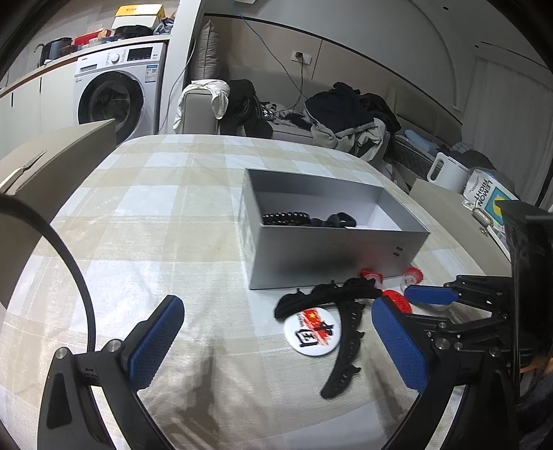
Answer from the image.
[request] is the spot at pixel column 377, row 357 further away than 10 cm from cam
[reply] Yes.
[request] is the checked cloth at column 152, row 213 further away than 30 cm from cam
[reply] No.
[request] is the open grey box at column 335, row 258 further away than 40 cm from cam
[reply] No.
